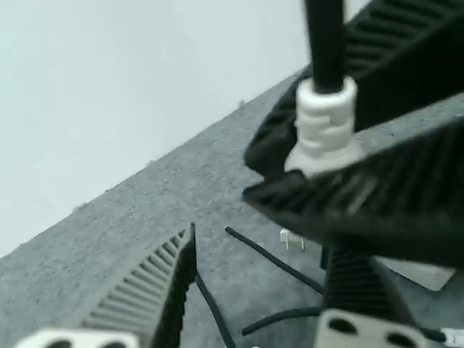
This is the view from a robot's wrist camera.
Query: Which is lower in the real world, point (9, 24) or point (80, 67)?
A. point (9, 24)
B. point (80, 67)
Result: B.
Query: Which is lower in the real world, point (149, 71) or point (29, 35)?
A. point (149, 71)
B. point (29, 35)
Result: A.
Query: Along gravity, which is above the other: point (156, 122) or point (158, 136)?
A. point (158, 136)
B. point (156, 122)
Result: B.
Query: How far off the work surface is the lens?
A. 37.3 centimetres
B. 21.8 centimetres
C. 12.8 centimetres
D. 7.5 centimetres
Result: B.
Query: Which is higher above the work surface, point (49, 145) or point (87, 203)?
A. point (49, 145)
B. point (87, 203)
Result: A.
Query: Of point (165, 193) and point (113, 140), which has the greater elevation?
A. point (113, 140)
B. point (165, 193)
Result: A.
